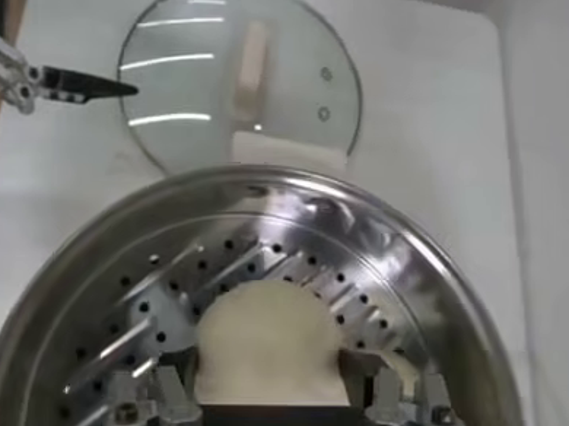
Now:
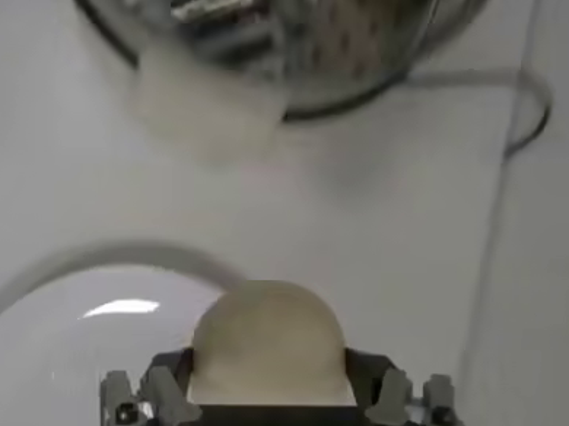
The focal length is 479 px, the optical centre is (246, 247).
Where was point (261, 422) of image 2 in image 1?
on the gripper
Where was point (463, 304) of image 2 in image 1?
out of view
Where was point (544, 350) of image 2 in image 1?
out of view
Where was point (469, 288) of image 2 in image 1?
out of view
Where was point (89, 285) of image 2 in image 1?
out of view
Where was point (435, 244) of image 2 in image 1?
out of view
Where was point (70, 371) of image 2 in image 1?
out of view
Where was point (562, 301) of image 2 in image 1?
out of view
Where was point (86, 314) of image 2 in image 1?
out of view
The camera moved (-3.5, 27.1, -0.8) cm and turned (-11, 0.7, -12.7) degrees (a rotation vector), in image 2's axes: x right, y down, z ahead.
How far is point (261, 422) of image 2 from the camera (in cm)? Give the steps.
Same point in image 1: it moves with the camera, so can't triangulate
Depth by eye ~ 15.4 cm
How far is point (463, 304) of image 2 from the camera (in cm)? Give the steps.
Same point in image 1: out of view, so can't triangulate
Depth by eye ~ 52.3 cm
